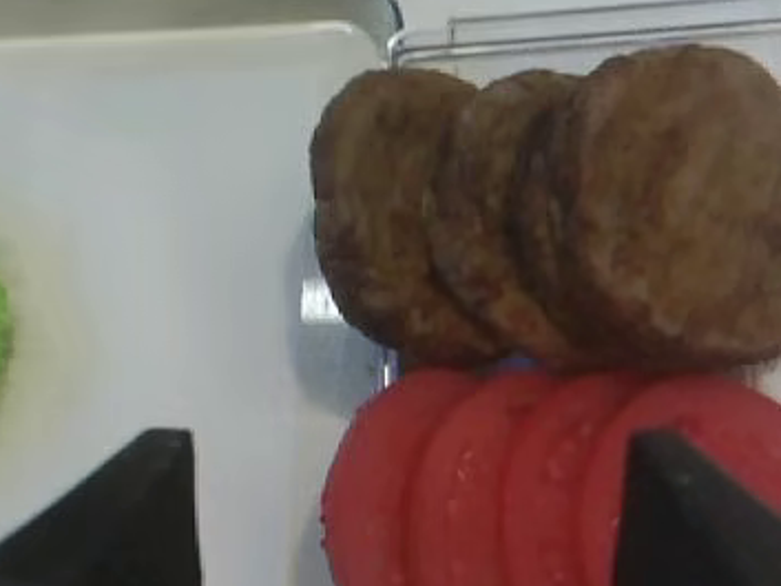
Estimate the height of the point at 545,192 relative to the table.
6.0 cm
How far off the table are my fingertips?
20.7 cm
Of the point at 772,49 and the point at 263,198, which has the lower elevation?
the point at 263,198
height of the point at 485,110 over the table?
5.6 cm
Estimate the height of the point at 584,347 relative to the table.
3.6 cm
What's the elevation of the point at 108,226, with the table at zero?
0.0 cm
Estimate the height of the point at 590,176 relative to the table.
6.8 cm
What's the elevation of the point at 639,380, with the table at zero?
2.8 cm
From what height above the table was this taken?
33.0 cm
